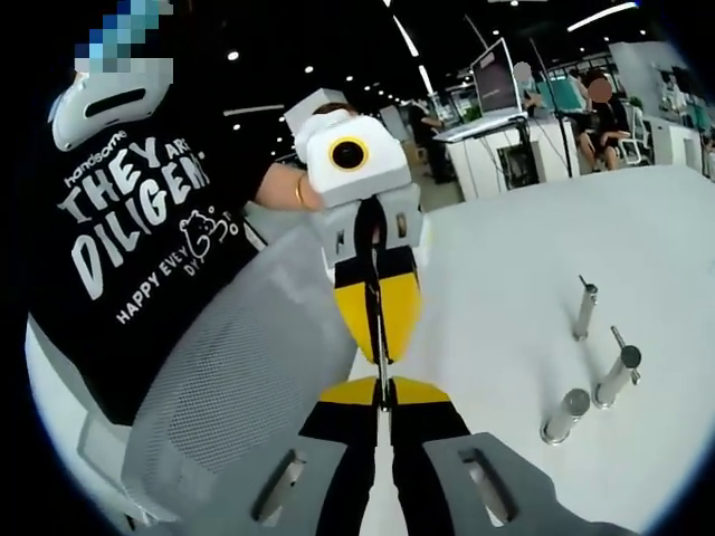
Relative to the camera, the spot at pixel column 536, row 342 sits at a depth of 0.191 m.
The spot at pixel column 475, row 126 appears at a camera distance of 0.526 m.
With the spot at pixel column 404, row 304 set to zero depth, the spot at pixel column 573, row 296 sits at 0.074 m.
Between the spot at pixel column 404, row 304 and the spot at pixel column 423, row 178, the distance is 4.453 m.
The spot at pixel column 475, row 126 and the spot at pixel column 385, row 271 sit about 0.628 m from each other.
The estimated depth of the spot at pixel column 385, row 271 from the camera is 0.142 m.
